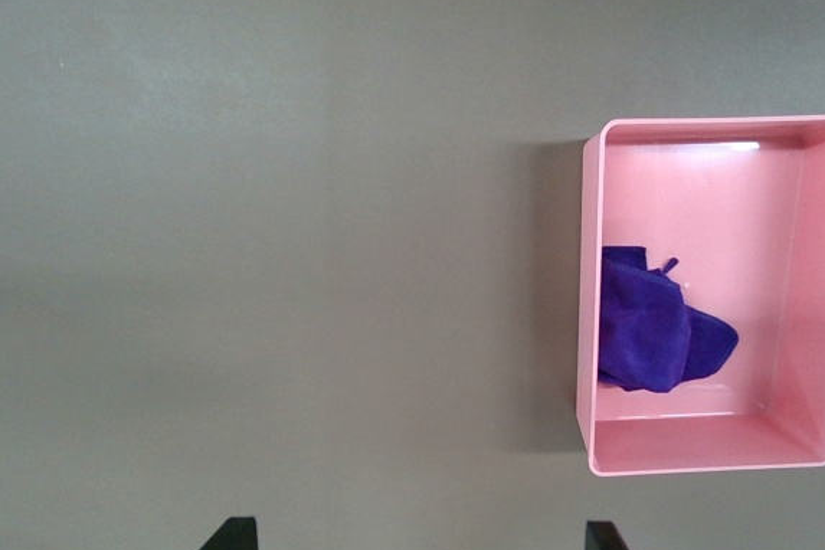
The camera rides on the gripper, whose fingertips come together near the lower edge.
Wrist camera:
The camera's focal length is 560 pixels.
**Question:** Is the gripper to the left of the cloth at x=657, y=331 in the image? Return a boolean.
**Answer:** True

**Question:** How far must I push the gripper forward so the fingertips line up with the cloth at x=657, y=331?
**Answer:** 39.1 cm.

